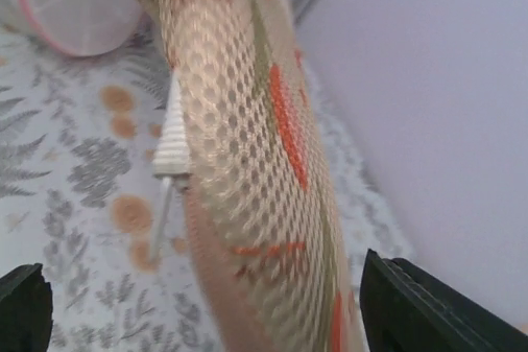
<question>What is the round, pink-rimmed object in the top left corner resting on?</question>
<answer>It is resting on the pale surface with a printed leaf pattern.</answer>
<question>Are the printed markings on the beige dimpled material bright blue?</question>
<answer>No, the clearest markings on the beige dimpled material are orange-red.</answer>
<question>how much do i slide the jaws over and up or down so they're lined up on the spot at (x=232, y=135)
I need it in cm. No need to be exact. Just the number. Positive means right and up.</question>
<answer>[0, 4]</answer>
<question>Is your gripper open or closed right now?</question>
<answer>It is open.</answer>
